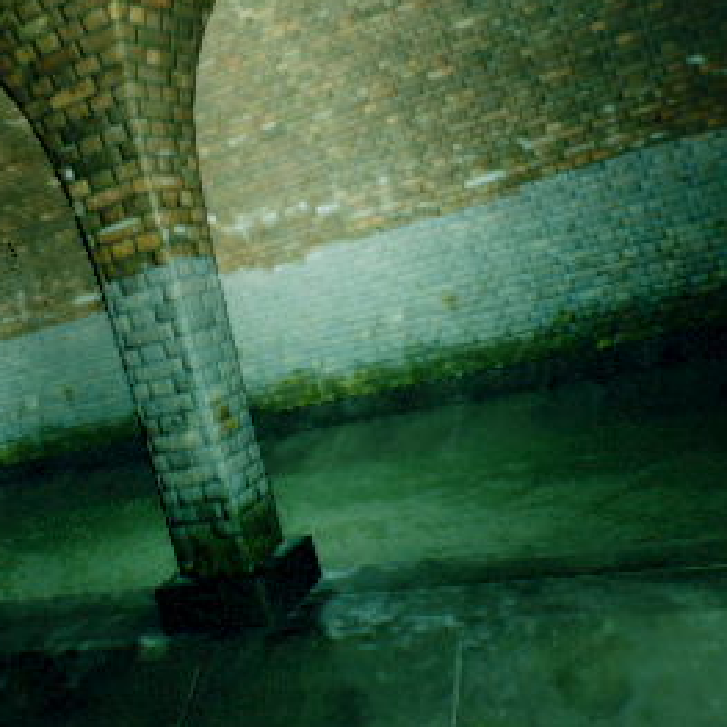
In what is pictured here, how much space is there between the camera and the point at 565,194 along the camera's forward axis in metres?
8.50

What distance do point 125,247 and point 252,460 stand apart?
4.26 ft

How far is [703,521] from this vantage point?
5551mm

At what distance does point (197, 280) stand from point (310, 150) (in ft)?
16.1

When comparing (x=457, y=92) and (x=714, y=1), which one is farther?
(x=457, y=92)

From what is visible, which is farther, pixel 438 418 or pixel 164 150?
pixel 438 418

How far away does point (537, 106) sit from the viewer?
328 inches

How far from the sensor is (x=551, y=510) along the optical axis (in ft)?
22.3

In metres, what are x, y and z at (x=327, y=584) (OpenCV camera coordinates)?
(-0.22, 1.11, 4.82)

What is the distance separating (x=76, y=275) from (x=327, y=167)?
11.7ft

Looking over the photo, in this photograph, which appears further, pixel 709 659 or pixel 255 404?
pixel 255 404

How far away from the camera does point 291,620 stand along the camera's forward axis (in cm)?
444

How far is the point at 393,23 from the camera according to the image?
8071mm

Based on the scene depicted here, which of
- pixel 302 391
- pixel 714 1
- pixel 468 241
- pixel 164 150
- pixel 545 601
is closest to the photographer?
pixel 545 601

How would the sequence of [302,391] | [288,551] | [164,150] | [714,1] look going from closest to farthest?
[164,150] → [288,551] → [714,1] → [302,391]

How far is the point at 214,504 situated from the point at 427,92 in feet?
17.7

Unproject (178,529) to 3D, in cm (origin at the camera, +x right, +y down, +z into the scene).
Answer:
(-97, 83, 461)

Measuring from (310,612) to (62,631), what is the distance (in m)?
1.56

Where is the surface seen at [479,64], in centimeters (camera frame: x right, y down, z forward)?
(107, -283, 827)

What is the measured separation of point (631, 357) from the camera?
854cm

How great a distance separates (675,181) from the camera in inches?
322

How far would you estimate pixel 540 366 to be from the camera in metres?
8.81

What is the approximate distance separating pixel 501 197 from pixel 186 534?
17.3ft
